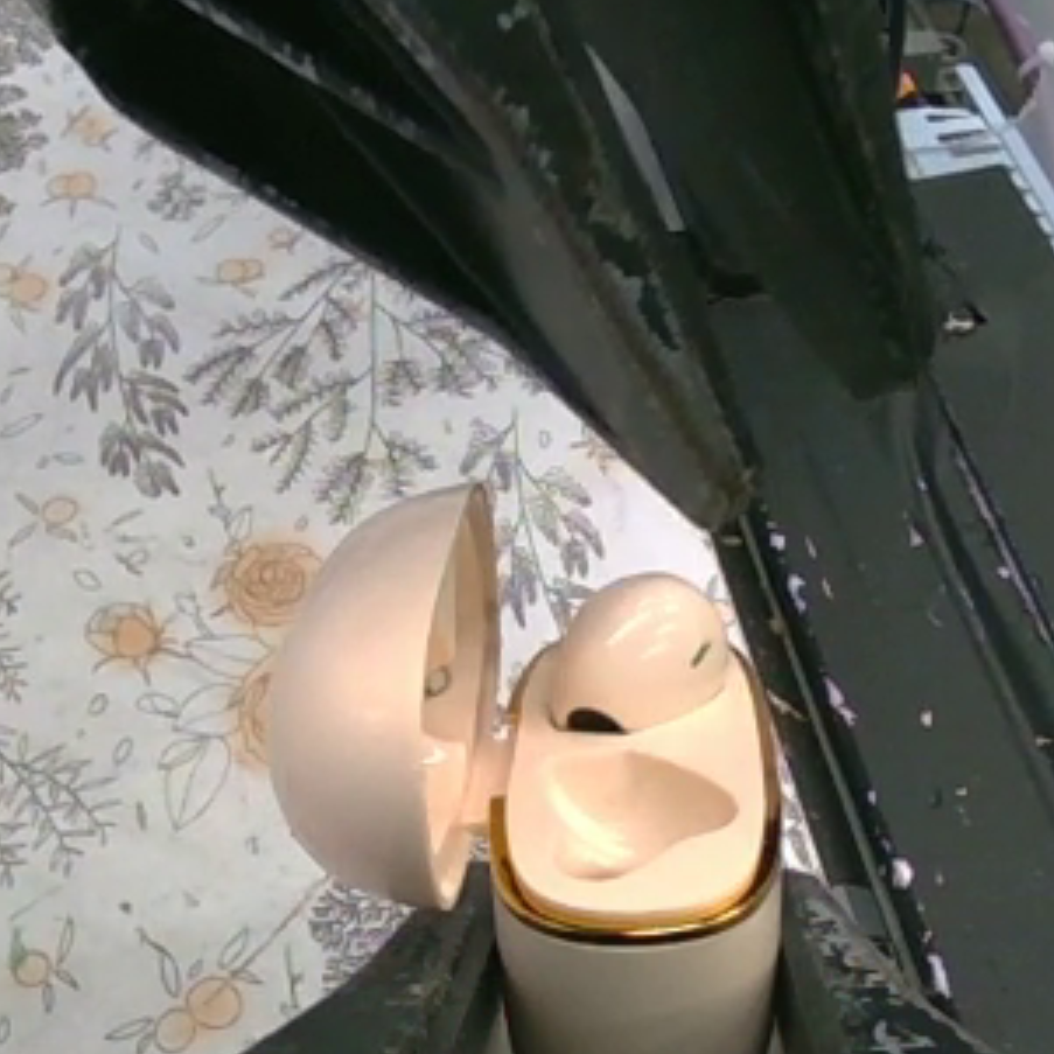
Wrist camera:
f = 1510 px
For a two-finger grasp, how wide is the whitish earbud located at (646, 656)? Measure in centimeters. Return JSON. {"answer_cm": 1.5}
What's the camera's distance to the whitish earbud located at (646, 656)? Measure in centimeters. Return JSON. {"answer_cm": 13.1}
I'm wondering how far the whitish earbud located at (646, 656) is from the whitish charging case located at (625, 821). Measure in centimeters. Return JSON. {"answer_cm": 1.8}
